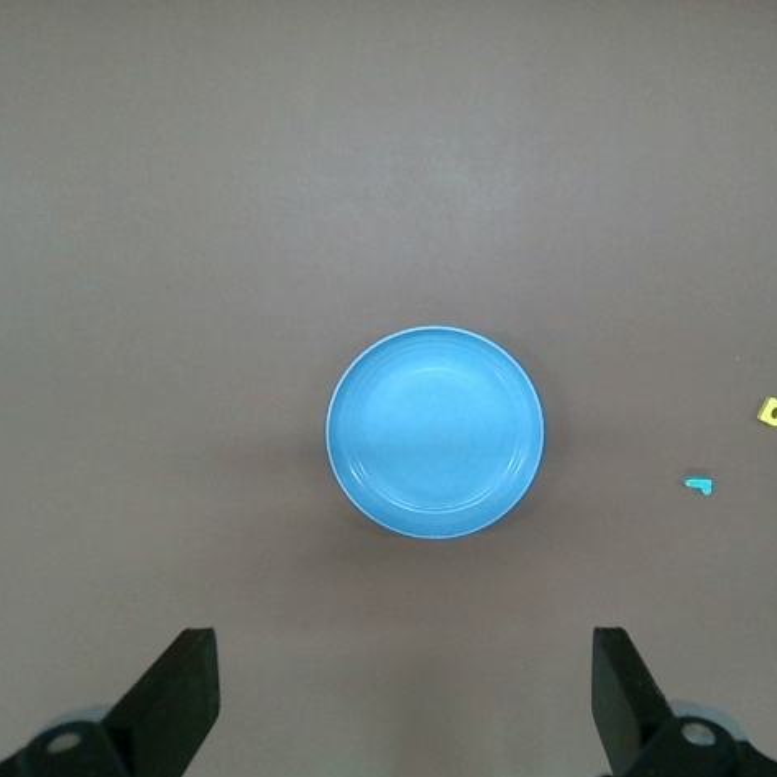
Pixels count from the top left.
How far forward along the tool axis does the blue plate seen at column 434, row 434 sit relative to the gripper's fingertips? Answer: In the gripper's forward direction, the gap from the tips to the blue plate seen at column 434, row 434 measures 43.5 centimeters.
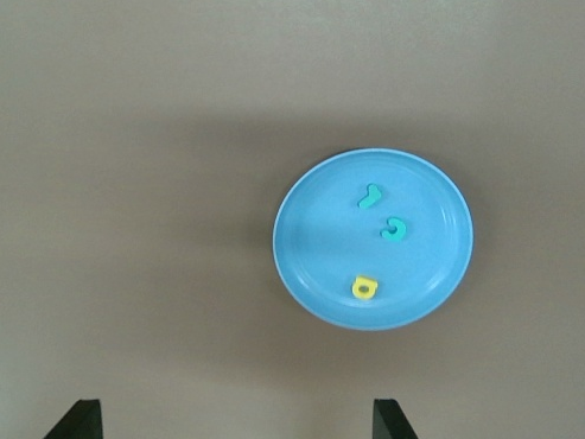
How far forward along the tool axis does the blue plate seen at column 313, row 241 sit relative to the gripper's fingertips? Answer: In the gripper's forward direction, the gap from the tips to the blue plate seen at column 313, row 241 measures 32.3 centimeters.
